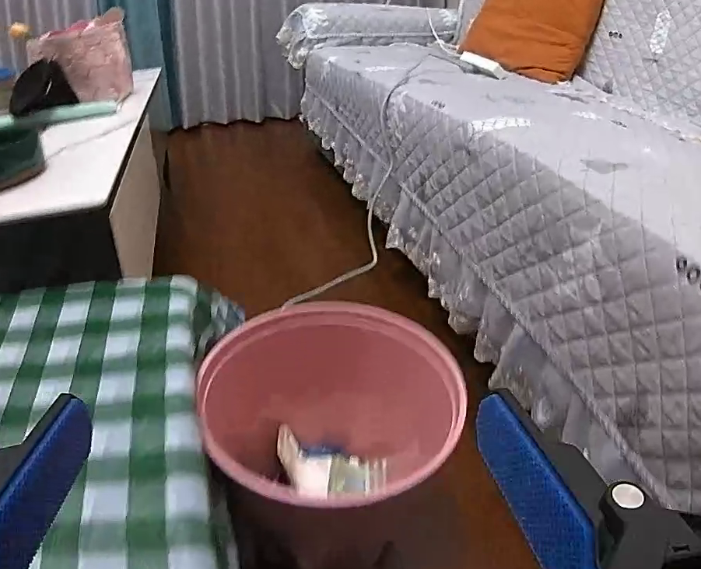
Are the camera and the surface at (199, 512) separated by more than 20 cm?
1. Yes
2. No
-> 1.
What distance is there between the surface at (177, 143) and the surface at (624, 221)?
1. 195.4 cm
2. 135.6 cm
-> 1.
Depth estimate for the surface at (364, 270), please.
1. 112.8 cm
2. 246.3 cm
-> 1.
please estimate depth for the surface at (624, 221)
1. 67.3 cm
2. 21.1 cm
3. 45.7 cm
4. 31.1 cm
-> 3.
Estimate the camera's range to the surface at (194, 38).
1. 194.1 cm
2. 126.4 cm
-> 1.
